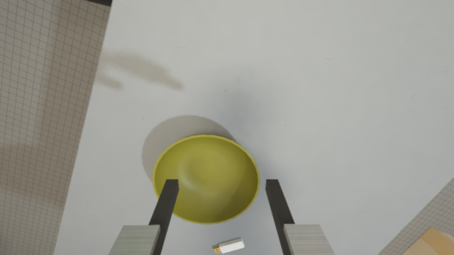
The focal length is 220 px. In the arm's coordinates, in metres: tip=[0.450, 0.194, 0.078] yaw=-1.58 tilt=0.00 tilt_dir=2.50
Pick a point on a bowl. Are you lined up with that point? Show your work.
Bowl: at (208, 178)
Going straight down, the gripper lands at: (222, 114)
Error right in the picture ≈ -0.019 m
Error up in the picture ≈ -0.098 m
Picture right, in the arm's axes = (cos(yaw), sin(yaw)) = (cos(-1.58), sin(-1.58)) = (-0.009, -1.000)
Picture up, in the arm's axes = (-sin(yaw), cos(yaw)) = (1.000, -0.009)
Move = error right · picture right + error up · picture up = -0.019 · (-0.009, -1.000) + (-0.098) · (1.000, -0.009) = (-0.098, 0.020) m
Goal = tip + move = (0.450, 0.194) + (-0.098, 0.020) = (0.352, 0.214) m
Distance to move = √((-0.098)² + 0.020²) = 0.100 m
Lined up (within 0.02 m)? 0.100 ≥ 0.02, so no
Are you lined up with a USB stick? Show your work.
USB stick: at (229, 246)
Going straight down, the gripper lands at: (222, 114)
Error right in the picture ≈ 0.013 m
Error up in the picture ≈ -0.233 m
Picture right, in the arm's axes = (cos(yaw), sin(yaw)) = (cos(-1.58), sin(-1.58)) = (-0.009, -1.000)
Picture up, in the arm's axes = (-sin(yaw), cos(yaw)) = (1.000, -0.009)
Move = error right · picture right + error up · picture up = 0.013 · (-0.009, -1.000) + (-0.233) · (1.000, -0.009) = (-0.233, -0.011) m
Goal = tip + move = (0.450, 0.194) + (-0.233, -0.011) = (0.217, 0.183) m
Distance to move = √((-0.233)² + (-0.011)²) = 0.233 m
Lined up (within 0.02 m)? 0.233 ≥ 0.02, so no
